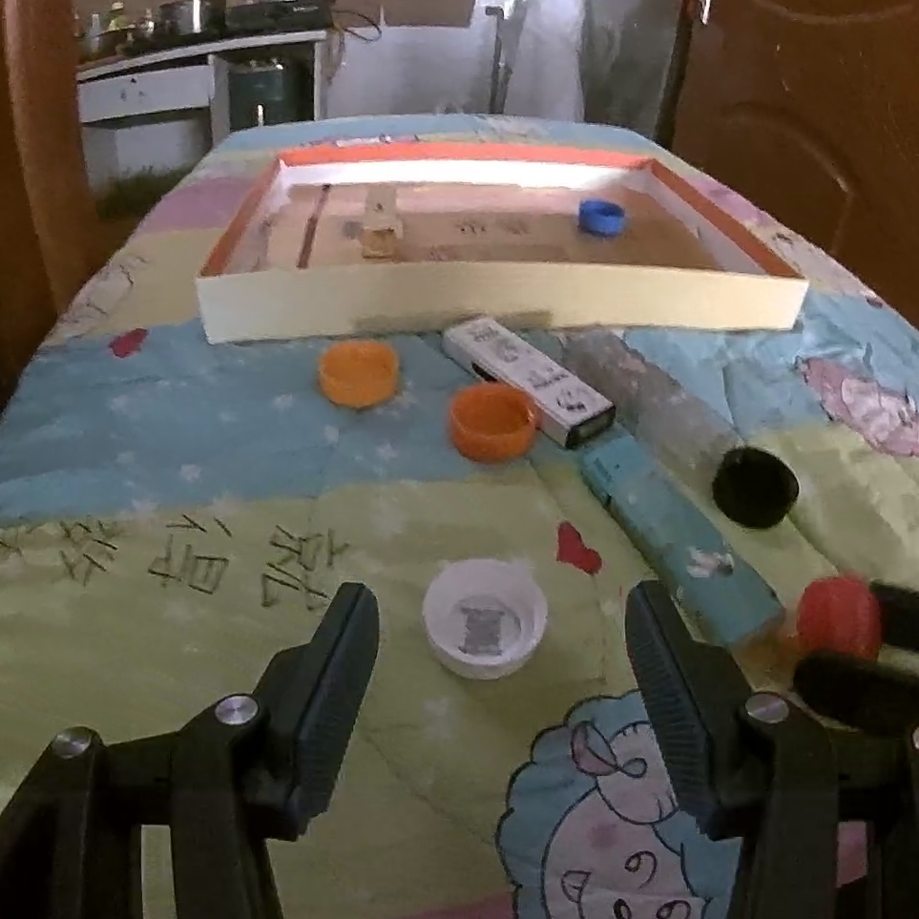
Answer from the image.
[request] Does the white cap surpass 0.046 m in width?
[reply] no
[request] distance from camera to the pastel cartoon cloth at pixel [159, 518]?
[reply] about 0.162 m
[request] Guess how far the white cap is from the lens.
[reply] about 0.151 m
